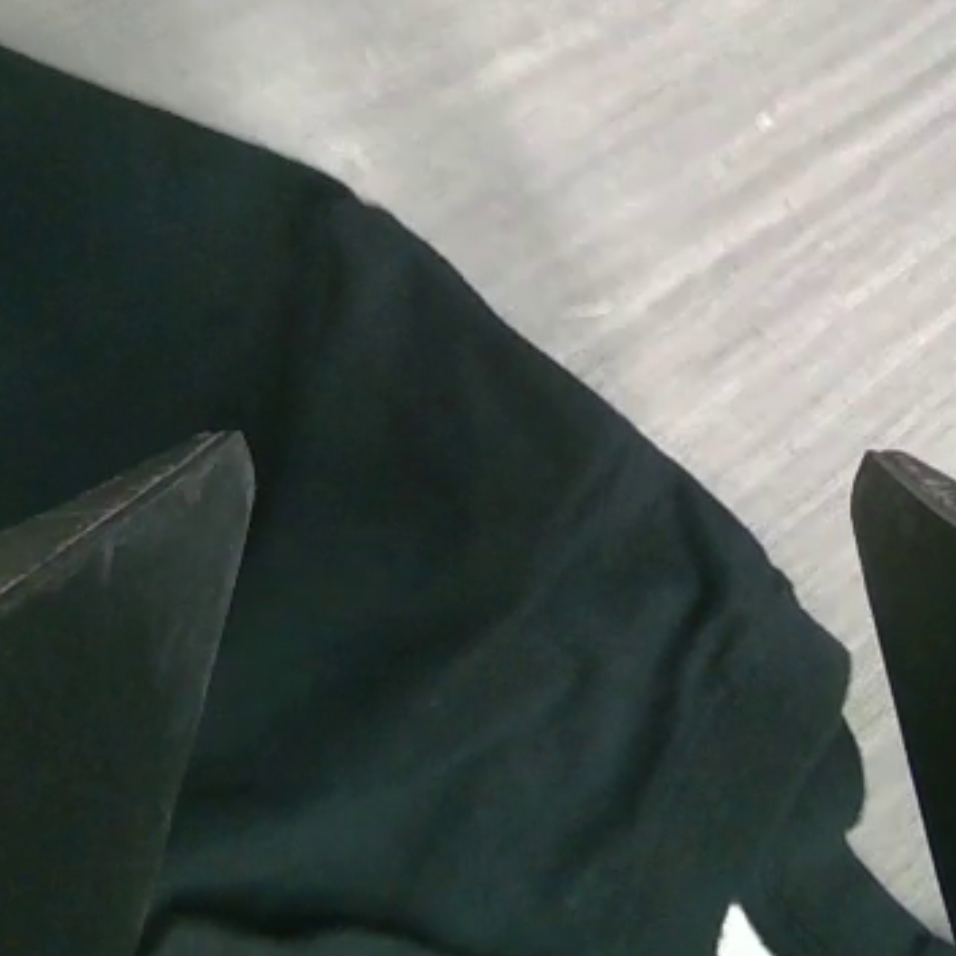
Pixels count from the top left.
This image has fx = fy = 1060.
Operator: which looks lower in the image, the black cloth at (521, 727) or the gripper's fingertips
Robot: The black cloth at (521, 727).
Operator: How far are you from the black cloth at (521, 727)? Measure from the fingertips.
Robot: 8.8 cm.
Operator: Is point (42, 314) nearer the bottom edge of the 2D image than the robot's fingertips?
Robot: No.
